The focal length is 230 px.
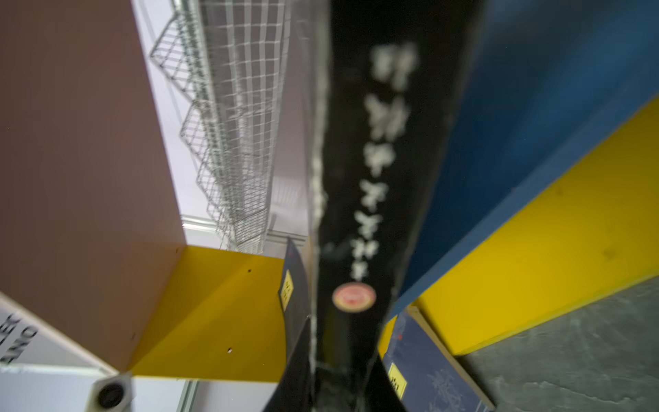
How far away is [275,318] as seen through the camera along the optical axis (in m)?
0.416

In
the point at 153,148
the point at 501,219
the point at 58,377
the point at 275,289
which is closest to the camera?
the point at 501,219

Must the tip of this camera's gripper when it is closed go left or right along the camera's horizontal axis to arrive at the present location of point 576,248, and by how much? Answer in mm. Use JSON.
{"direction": "right", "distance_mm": 186}

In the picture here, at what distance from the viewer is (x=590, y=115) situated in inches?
2.89

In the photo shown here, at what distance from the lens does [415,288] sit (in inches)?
5.85

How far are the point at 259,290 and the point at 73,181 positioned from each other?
0.318 metres

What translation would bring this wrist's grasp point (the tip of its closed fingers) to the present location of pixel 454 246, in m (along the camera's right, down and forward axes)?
(0.064, -0.027, 0.025)

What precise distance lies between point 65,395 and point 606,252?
1013 mm

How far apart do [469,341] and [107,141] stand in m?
0.407

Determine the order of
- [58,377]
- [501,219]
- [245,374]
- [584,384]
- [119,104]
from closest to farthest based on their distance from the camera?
1. [501,219]
2. [584,384]
3. [119,104]
4. [245,374]
5. [58,377]

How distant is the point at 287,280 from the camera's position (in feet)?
1.229

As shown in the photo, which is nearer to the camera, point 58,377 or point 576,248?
point 576,248

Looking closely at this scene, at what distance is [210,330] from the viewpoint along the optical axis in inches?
14.78

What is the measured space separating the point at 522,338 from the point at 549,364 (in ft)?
0.079

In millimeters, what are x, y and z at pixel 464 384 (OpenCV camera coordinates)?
(137, 181, 240)

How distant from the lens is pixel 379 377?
6.3cm

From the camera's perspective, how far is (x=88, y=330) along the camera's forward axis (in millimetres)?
232

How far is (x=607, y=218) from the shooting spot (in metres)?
0.161

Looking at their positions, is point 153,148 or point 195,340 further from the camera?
point 195,340

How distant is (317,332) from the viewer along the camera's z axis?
0.200 ft

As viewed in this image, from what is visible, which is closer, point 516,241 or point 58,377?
point 516,241

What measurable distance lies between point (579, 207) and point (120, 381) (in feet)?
1.466

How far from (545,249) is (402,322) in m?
0.195

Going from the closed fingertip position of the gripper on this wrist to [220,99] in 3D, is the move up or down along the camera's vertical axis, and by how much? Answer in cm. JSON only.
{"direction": "up", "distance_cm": 12.9}

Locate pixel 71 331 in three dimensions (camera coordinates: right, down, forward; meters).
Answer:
(-0.238, 0.114, 0.211)

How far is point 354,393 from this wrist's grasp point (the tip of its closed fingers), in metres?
0.028

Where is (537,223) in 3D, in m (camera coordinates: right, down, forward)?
(0.181, 0.021, 0.204)
